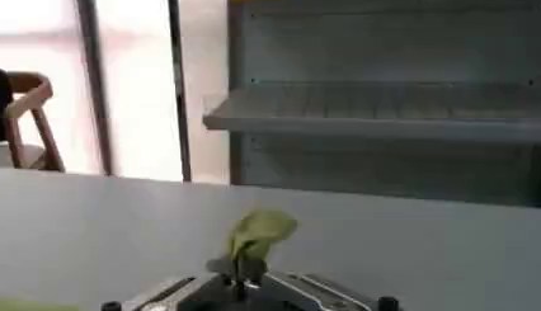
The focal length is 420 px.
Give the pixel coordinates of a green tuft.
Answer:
(258, 238)

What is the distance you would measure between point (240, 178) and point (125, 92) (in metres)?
0.685

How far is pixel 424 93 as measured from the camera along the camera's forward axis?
120.7cm

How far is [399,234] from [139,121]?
5.170 ft

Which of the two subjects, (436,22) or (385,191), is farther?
(385,191)

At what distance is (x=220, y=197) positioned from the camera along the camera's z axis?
1.602 feet

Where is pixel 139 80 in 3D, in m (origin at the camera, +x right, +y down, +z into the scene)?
(-0.557, -0.315, 1.741)

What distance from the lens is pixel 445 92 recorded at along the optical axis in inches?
48.00

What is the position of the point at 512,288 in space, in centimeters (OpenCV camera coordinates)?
(18.4, 10.2, 33.6)

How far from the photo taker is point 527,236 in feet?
1.344

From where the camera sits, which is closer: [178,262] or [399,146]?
[178,262]

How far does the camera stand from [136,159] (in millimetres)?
1875

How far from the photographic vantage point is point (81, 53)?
5.806 ft

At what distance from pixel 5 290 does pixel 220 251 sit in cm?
18.4

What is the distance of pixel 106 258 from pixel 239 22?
1.106 metres

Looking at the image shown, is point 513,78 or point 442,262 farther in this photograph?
point 513,78

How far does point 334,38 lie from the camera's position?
1.315 meters

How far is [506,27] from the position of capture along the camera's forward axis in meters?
1.230
